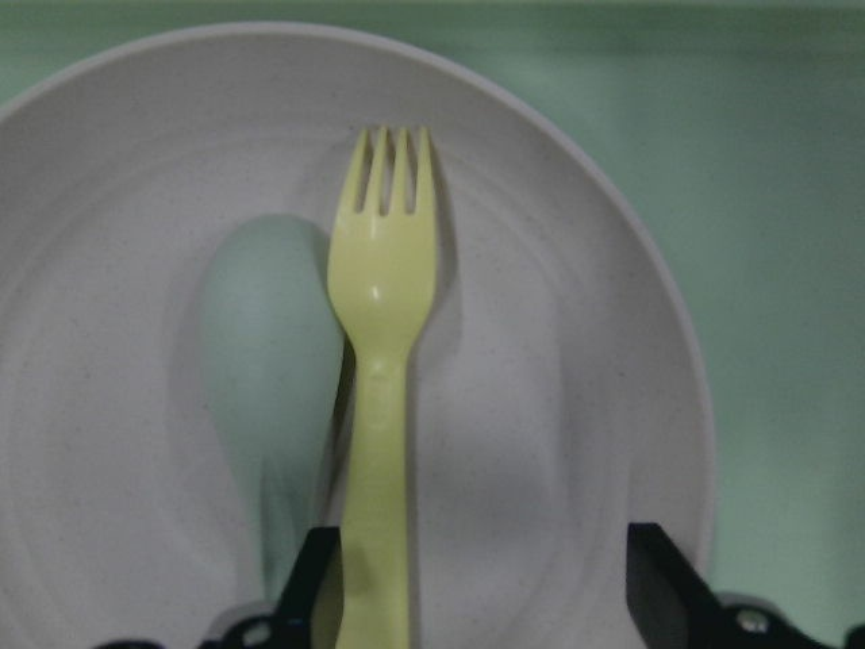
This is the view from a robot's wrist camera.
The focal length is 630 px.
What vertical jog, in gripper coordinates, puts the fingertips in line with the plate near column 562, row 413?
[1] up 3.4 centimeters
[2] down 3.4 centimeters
1
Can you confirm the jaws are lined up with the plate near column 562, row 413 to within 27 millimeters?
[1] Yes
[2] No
2
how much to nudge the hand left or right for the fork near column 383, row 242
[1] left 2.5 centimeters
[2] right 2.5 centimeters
1
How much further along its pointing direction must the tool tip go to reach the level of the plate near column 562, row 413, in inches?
0.4 inches
